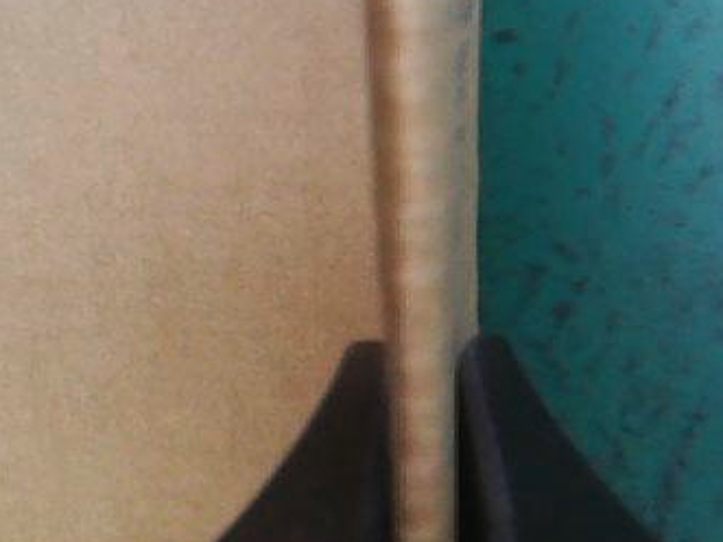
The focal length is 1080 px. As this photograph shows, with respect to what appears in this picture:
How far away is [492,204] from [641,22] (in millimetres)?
48

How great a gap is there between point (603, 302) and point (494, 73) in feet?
0.172

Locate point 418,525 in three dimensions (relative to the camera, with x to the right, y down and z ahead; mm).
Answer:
(5, 22, 100)

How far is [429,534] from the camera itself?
0.100 metres

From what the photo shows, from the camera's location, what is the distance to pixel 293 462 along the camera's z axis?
0.095 meters

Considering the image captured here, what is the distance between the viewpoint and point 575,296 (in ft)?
0.706

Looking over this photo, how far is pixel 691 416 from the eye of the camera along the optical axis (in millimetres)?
205

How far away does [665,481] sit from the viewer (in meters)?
0.207

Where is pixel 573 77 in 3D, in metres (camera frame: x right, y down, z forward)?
(0.043, -0.039, 0.216)

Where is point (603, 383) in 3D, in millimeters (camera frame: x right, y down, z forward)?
(47, 22, 212)

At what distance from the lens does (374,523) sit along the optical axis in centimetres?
8.6

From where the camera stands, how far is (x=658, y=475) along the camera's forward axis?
0.208 m

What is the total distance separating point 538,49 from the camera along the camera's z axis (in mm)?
219

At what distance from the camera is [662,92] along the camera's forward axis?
0.685ft

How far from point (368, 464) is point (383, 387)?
0.014 m
